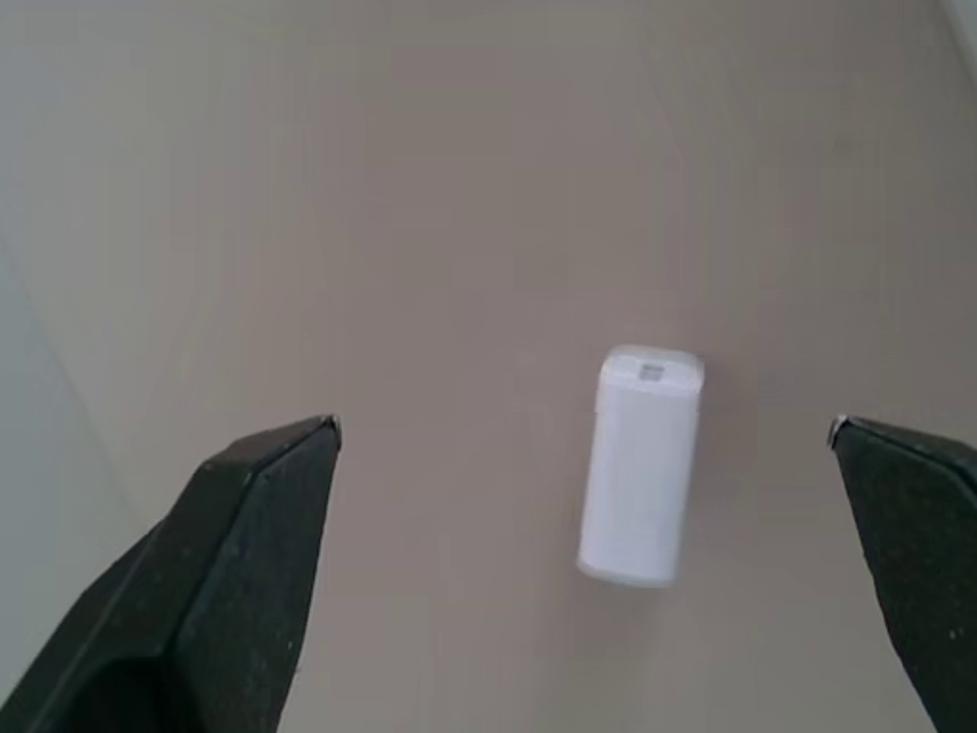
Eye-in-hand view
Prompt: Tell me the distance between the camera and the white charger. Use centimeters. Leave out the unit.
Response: 15.8

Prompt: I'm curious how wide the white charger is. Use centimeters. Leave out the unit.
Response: 2.1

